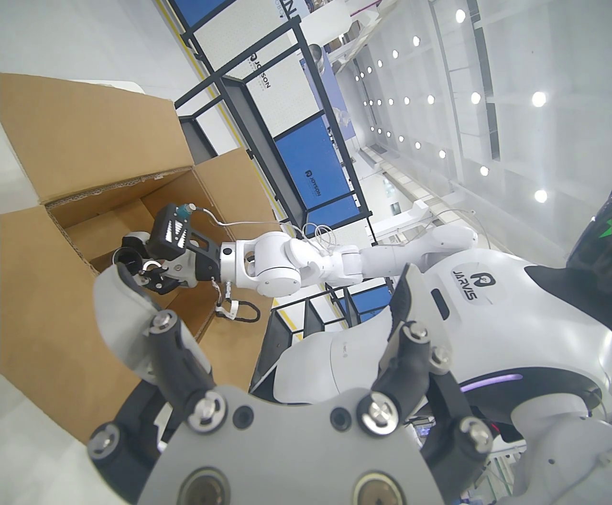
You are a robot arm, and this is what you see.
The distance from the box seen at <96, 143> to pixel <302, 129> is 2.945 metres.
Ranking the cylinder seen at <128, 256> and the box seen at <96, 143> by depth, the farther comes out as the cylinder.
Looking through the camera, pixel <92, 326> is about 0.195 metres away.
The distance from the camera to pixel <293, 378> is 0.573 metres.
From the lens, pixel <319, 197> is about 3.212 metres away.
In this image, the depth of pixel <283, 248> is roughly 0.372 metres.
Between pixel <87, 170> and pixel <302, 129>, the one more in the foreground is pixel <87, 170>.
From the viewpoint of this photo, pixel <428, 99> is 4.799 metres away.
